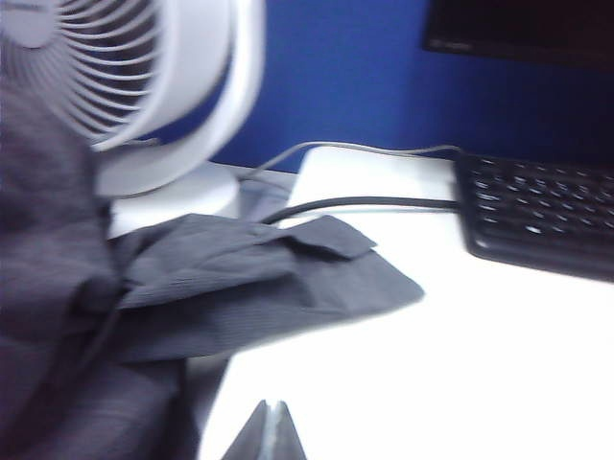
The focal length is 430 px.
Input: How far is the surface at (408, 163) from me, looking through this camera, in inches? Roughly is fine.
Output: Along the camera's viewing axis, the surface at (408, 163) is 18 inches out.
Input: Please tell me the depth of the surface at (129, 207) as seen from the camera. Give it in inches. Roughly is fine.
Output: The range from the camera to the surface at (129, 207) is 14 inches.
Input: I'd like the distance from the camera to the surface at (153, 416). Give it in inches. Roughly is fine.
Output: The surface at (153, 416) sits 7 inches from the camera.
Input: Estimate how far from the lens the surface at (60, 180) is. Give it in inches. Roughly is fine.
Output: The scene depth at the surface at (60, 180) is 7 inches.
Input: Does the surface at (349, 17) lie farther from the camera than the surface at (169, 224)? Reply YES or NO.
Output: YES.
Input: Distance of the surface at (361, 390) from the lens, in inches? Roughly is fine.
Output: Looking through the camera, the surface at (361, 390) is about 8 inches away.
Input: Measure the straight-line distance from the surface at (169, 224) to the surface at (153, 416). Give it in inches. Roughly is fine.
Output: The Euclidean distance from the surface at (169, 224) to the surface at (153, 416) measures 4 inches.
Input: Estimate the true distance between the surface at (129, 207) and the surface at (408, 163). Give it in inches. Roughly is fine.
Output: A string stretched from the surface at (129, 207) to the surface at (408, 163) would measure 11 inches.
